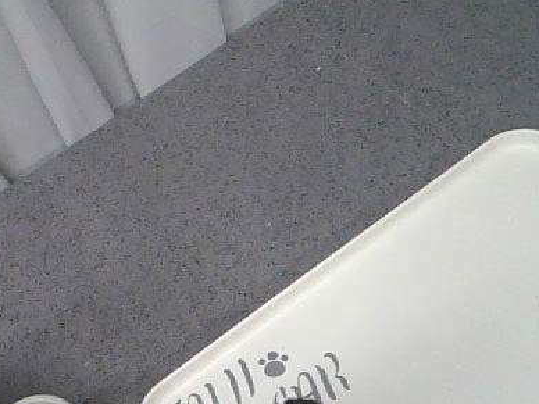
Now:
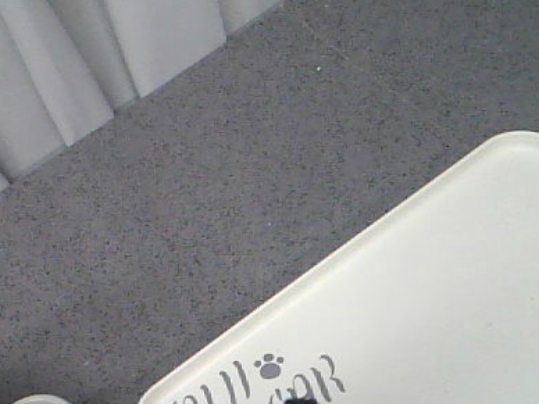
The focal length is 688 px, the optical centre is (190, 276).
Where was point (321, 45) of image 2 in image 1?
[321, 45]
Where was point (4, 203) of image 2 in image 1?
[4, 203]
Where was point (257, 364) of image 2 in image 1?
[261, 362]
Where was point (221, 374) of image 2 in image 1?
[225, 372]
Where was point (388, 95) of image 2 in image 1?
[388, 95]
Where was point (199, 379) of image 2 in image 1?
[203, 377]
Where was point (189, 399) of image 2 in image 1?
[194, 397]
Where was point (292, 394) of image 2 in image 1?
[296, 393]
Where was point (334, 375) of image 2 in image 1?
[338, 373]
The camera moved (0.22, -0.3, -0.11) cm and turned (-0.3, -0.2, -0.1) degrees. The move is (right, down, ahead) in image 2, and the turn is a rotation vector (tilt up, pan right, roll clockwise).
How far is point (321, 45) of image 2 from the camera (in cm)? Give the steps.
In image 1: (321, 45)
Lens distortion: small
Without the rotation = (321, 45) rotated by (0.3, 0.2, 0.1) degrees = (324, 41)
Disparity in y = 41 - 45 = -4 px, too small to triangulate
Depth: about 64.3 cm
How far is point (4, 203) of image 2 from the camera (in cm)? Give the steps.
In image 1: (4, 203)
Lens distortion: small
Without the rotation = (4, 203) rotated by (0.3, 0.2, 0.1) degrees = (7, 199)
Disparity in y = 199 - 203 = -4 px, too small to triangulate
Depth: about 64.4 cm
